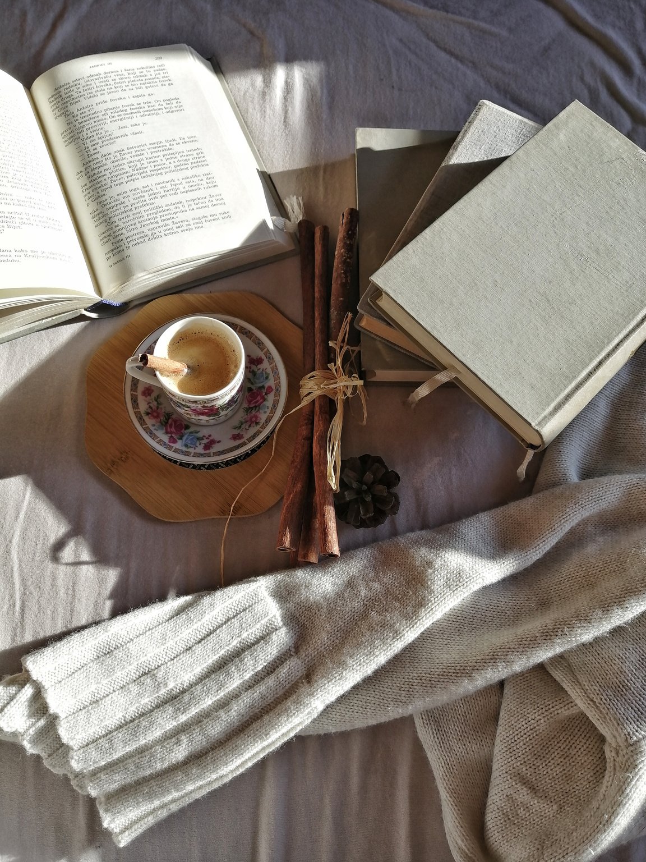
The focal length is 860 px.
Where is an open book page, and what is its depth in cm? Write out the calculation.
Location: (151, 164)
Edge pixels: (92, 57), (204, 260)
Size in pixels = sqrt((204 - 92)^2 + (260 - 57)^2) = 232 px
Actual size ≈ 19.0 cm
Depth = focal length * actual size / size in pixels = 860 * 19.0 / 232 = 70.4 cm
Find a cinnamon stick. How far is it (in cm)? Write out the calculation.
Location: (322, 403)
Edge pixels: (317, 228), (324, 556)
Size in pixels = sqrt((324 - 317)^2 + (556 - 228)^2) = 328 px
Actual size ≈ 24.9 cm
Depth = focal length * actual size / size in pixels = 860 * 24.9 / 328 = 65.3 cm
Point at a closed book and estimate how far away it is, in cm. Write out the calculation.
Location: (445, 192)
Edge pixels: (368, 332), (502, 109)
Size in pixels = sqrt((502 - 368)^2 + (332 - 109)^2) = 260 px
Actual size ≈ 19.6 cm
Depth = focal length * actual size / size in pixels = 860 * 19.6 / 260 = 64.8 cm
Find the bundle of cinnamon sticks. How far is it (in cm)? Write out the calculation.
Location: (316, 415)
Edge pixels: (303, 559), (345, 210)
Size in pixels = sqrt((345 - 303)^2 + (559 - 210)^2) = 352 px
Actual size ≈ 27.2 cm
Depth = focal length * actual size / size in pixels = 860 * 27.2 / 352 = 66.5 cm
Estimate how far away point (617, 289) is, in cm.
59.3
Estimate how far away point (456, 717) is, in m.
0.625
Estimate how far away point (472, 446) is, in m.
0.692
